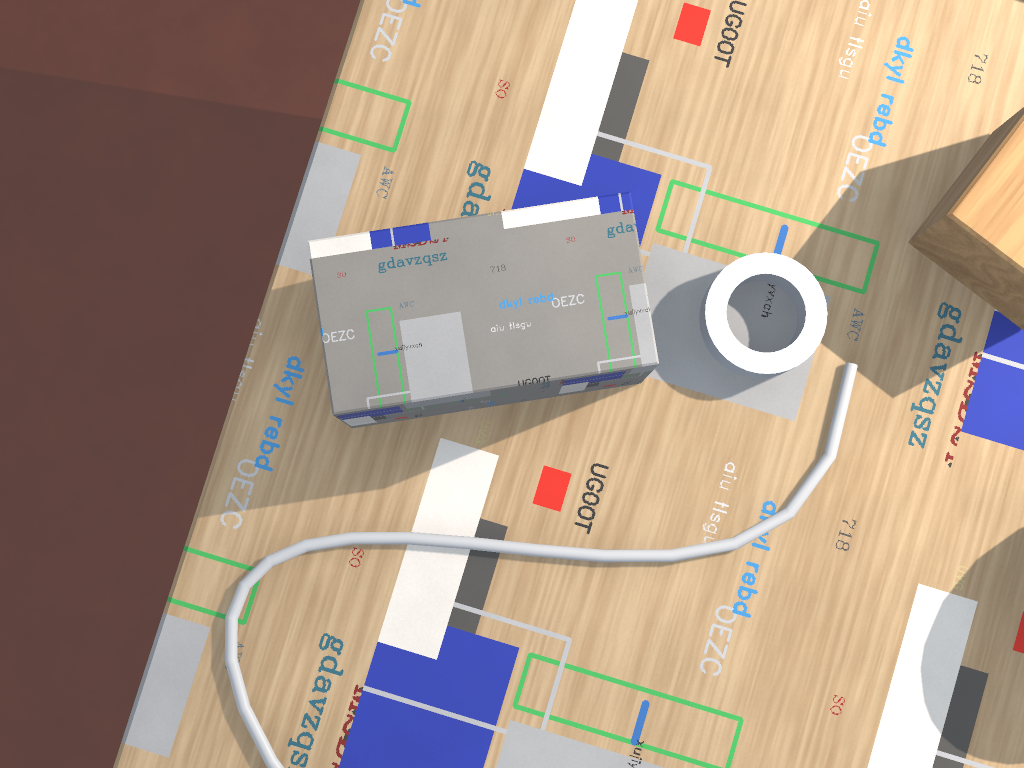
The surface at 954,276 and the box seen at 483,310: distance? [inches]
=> I'd say 8.2 inches.
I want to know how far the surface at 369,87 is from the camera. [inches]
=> Somewhere near 26.0 inches.
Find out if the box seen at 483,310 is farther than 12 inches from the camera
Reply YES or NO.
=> YES
